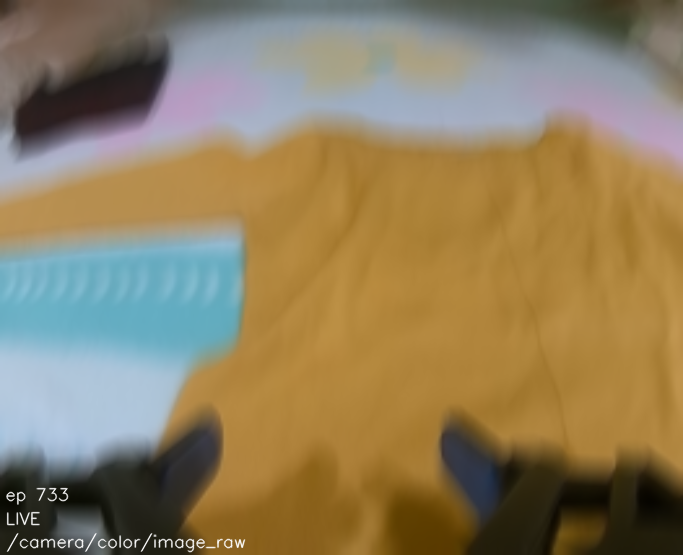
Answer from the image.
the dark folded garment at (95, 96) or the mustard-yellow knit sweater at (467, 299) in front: the mustard-yellow knit sweater
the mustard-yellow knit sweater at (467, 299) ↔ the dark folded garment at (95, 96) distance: 52.3cm
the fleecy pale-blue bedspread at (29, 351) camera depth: 25.8cm
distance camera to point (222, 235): 33.9cm
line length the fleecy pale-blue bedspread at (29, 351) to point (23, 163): 32.5cm
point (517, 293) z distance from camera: 29.1cm
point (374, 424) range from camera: 22.4cm
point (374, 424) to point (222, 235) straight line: 18.2cm
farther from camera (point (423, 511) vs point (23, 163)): point (23, 163)
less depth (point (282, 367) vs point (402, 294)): point (282, 367)
